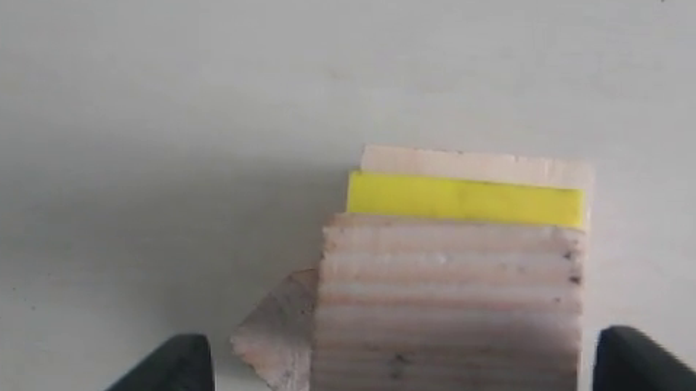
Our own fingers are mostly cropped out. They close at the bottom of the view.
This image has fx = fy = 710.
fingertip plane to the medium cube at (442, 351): 13 mm
